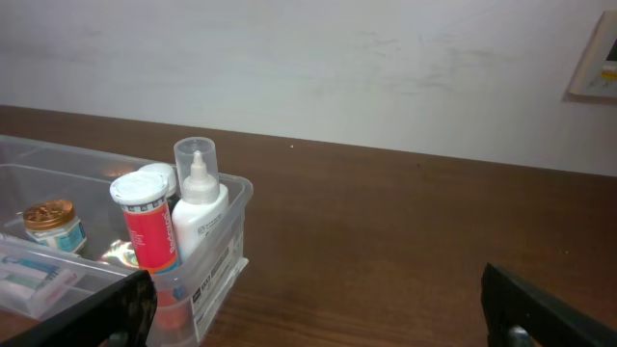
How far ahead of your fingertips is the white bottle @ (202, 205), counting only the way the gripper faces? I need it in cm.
14.8

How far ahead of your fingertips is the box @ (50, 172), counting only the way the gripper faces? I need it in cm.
23.0

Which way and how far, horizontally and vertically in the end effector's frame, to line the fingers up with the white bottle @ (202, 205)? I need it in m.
0.085 left, then 0.059 down

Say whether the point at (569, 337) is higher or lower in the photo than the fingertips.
lower

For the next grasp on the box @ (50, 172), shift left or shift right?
left

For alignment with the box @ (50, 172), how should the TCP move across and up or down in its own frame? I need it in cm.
27.7 left, then 6.7 down

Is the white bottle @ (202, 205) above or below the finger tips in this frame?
above

